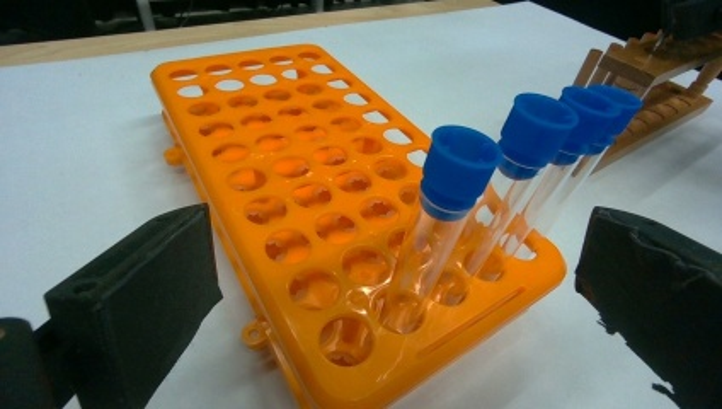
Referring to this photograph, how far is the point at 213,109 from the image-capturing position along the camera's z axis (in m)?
0.218

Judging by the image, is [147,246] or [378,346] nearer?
[147,246]

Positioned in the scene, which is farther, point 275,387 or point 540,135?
point 275,387

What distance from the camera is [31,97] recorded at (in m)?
0.279

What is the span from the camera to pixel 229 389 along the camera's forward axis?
0.155 meters

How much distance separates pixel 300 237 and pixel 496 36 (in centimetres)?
45.7

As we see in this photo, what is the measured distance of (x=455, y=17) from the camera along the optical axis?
525 mm

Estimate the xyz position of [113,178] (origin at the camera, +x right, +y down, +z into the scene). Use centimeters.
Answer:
(-15.6, -1.7, 23.1)

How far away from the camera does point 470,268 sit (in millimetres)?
148

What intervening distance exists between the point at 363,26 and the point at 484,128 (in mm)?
232

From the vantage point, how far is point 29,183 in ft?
0.724

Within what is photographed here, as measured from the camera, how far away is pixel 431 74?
15.26 inches

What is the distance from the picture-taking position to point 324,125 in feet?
0.701

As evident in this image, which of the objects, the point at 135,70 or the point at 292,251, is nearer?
the point at 292,251

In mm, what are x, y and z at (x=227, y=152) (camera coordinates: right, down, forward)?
(-69, -27, 190)

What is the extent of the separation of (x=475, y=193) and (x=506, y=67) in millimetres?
398

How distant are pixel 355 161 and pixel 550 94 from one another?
29.3cm

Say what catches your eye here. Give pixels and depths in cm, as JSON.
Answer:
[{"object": "orange rack", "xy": [281, 161], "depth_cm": 18.9}]
